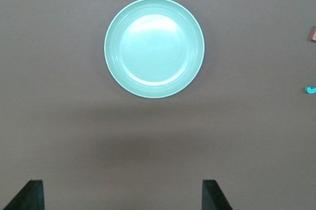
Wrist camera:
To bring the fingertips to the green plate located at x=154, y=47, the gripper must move 4 cm to the right, 10 cm up and 40 cm forward.
